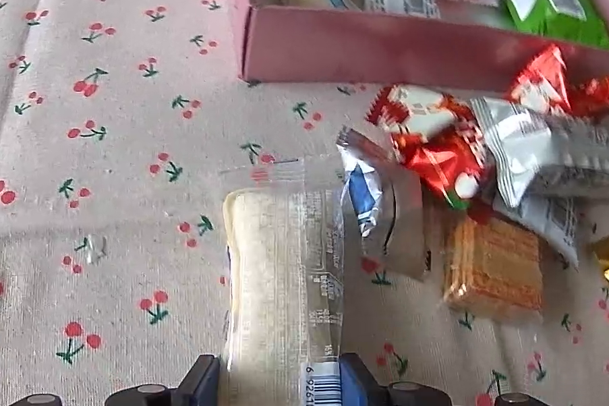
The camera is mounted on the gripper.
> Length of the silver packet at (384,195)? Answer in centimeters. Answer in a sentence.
The real-world length of the silver packet at (384,195) comes to approximately 5.2 cm.
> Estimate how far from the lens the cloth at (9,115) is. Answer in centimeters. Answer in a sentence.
Measured from the camera, the cloth at (9,115) is 20.0 cm away.
